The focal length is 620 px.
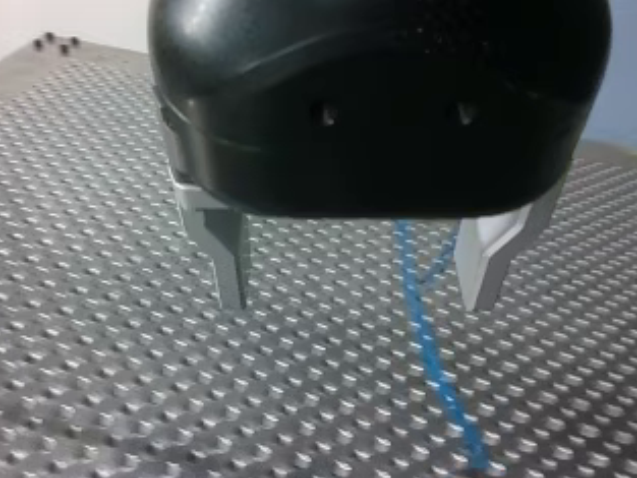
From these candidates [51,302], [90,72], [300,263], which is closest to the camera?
[51,302]

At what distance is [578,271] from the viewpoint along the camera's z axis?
50.0 centimetres

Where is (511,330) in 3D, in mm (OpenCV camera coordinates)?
(131, 62, 422)

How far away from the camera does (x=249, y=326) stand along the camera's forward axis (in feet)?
1.255

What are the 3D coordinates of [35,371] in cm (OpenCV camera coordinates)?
(-15.1, 7.0, 32.6)

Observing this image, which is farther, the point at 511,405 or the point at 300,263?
the point at 300,263

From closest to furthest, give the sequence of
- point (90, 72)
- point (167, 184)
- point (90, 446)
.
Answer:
point (90, 446)
point (167, 184)
point (90, 72)

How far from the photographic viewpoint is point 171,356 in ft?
1.149

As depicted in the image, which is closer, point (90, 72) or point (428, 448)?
point (428, 448)

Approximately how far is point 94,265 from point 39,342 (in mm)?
76

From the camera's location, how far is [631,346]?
430mm

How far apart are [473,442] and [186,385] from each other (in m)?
0.159

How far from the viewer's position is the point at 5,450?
28.5cm

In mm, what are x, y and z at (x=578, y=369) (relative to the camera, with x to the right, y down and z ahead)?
(168, 84, 403)

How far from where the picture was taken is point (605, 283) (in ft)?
1.612

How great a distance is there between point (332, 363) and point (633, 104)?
594mm

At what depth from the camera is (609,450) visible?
347 mm

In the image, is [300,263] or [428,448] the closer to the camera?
[428,448]

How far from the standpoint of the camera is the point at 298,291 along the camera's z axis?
16.48 inches

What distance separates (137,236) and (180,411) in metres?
0.161

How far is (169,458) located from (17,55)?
1.806 feet

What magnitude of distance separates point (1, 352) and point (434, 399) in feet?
0.799

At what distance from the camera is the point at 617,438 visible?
1.177 feet
